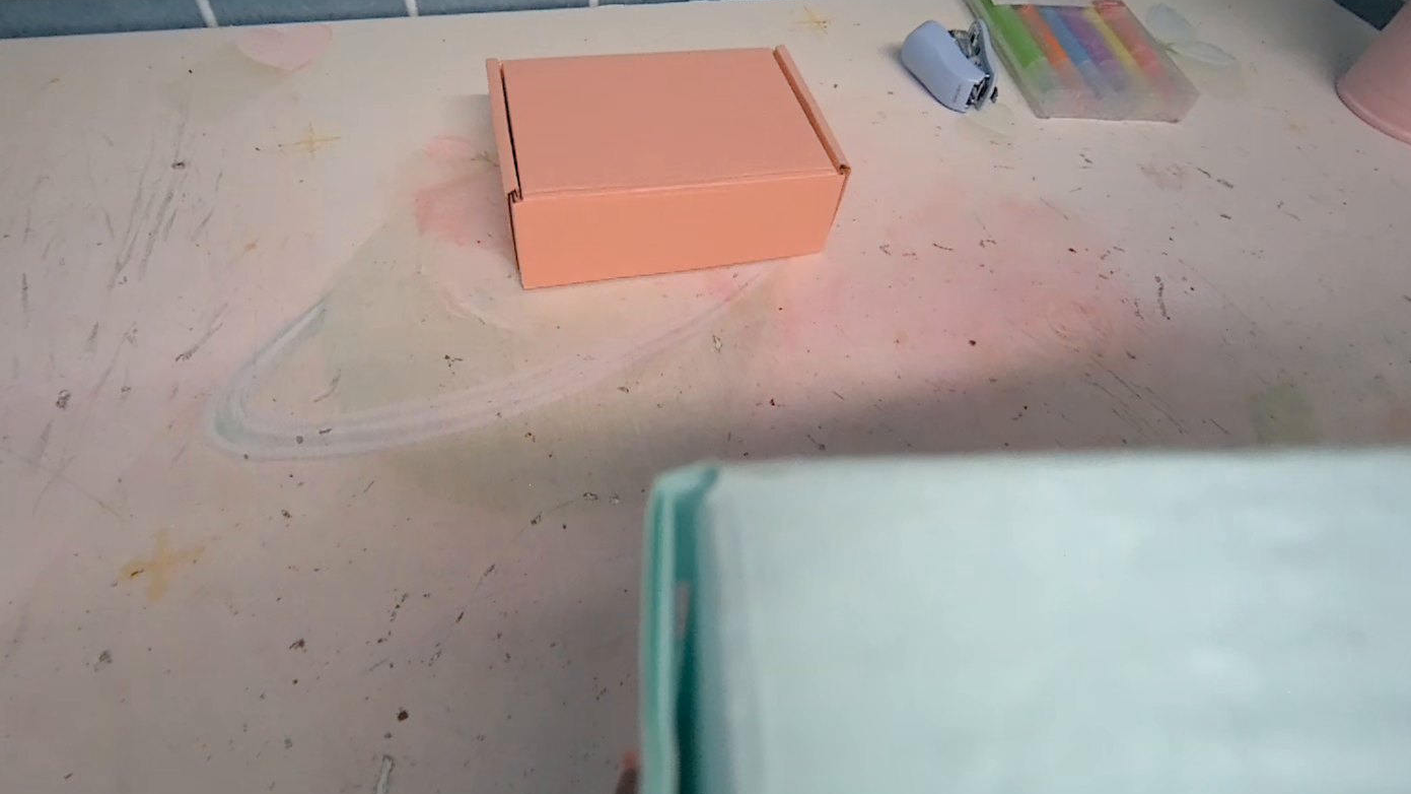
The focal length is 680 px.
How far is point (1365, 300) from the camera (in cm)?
35.5
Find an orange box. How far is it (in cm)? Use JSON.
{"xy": [674, 160], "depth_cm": 30.2}
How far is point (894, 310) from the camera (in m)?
0.322
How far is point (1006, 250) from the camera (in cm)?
35.4
